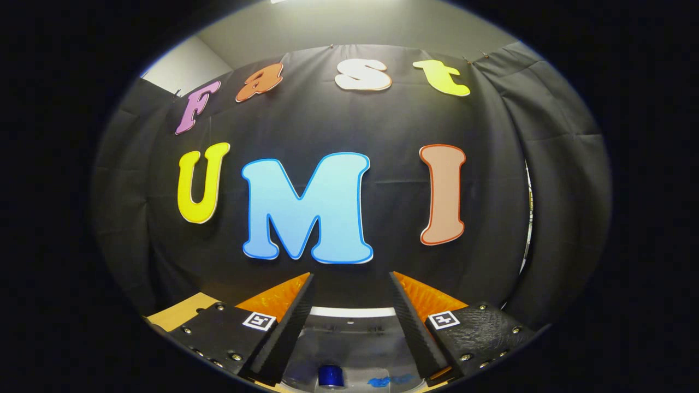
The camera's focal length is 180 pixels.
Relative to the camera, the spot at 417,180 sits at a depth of 40.3 centimetres.
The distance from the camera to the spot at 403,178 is 40.4 centimetres.
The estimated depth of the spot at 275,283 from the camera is 41.8 centimetres.
